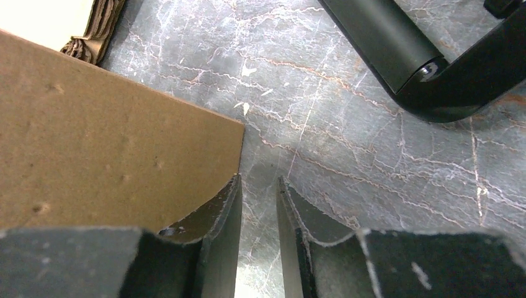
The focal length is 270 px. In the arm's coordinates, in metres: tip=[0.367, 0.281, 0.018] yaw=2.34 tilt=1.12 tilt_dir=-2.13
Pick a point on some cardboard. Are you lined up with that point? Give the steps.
Cardboard: pixel (119, 156)
Going straight down, the gripper lands at: (267, 181)
Error right in the picture ≈ -0.025 m
Error up in the picture ≈ 0.006 m
Picture right, in the arm's axes = (cos(yaw), sin(yaw)) = (cos(2.34), sin(2.34)) = (-0.696, 0.718)
Picture up, in the arm's axes = (-sin(yaw), cos(yaw)) = (-0.718, -0.696)
Move = error right · picture right + error up · picture up = -0.025 · (-0.696, 0.718) + 0.006 · (-0.718, -0.696) = (0.013, -0.022) m
Goal = tip + move = (0.367, 0.281) + (0.013, -0.022) = (0.380, 0.259) m
Distance to move = √(0.013² + (-0.022)²) = 0.026 m
Lined up (within 0.02 m)? 0.026 ≥ 0.02, so no
